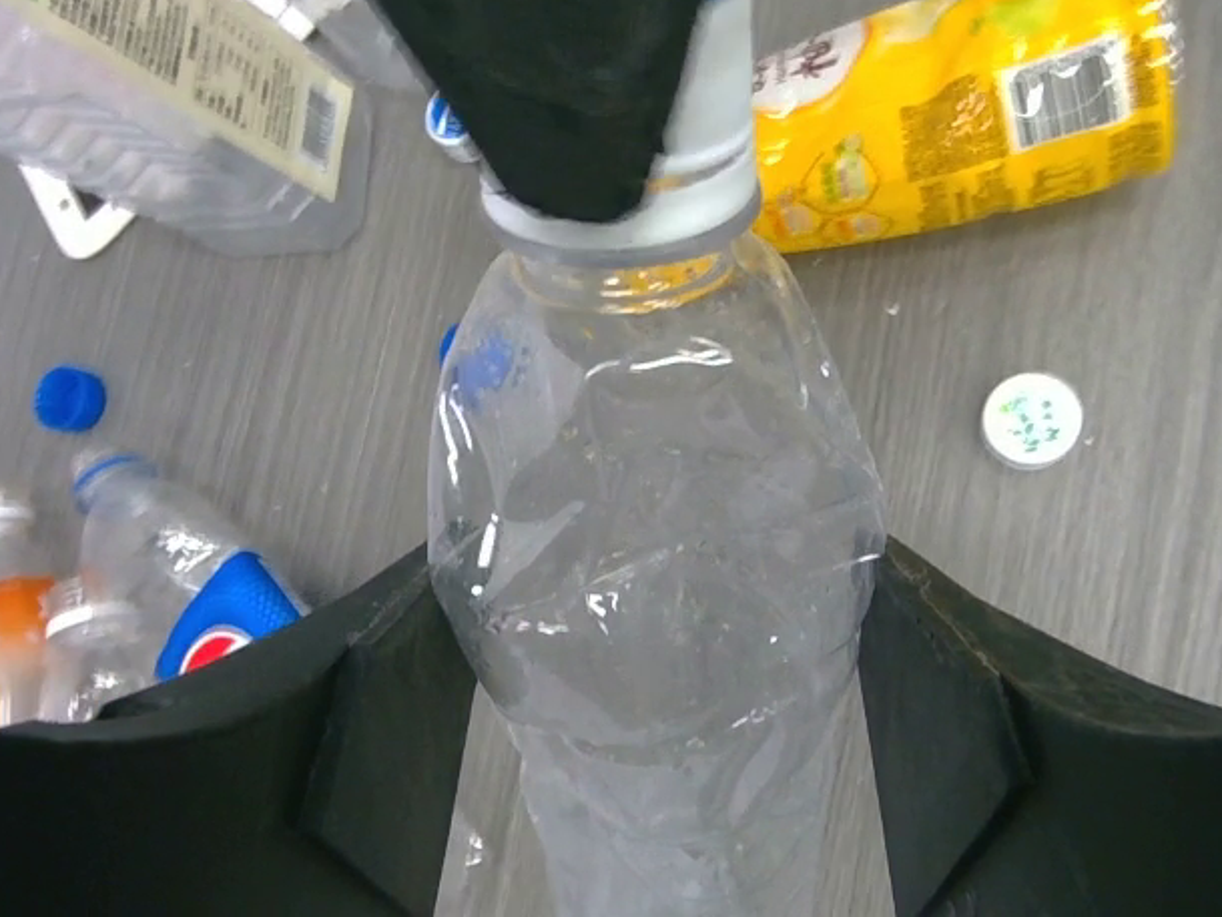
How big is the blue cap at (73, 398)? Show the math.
True span ≈ 3.2 cm
Edges: (35, 398), (105, 398)
Span in pixels = 105 − 35 = 70 px
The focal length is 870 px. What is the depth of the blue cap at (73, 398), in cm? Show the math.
Depth = focal length × true span ÷ span in pixels = 870 × 3.2 ÷ 70 = 39.8 cm
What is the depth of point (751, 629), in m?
0.12
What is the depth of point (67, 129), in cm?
27.9
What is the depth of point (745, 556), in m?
0.11
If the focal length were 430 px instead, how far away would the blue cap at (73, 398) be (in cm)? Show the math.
Depth = focal length × true span ÷ span in pixels = 430 × 3.2 ÷ 70 = 19.7 cm
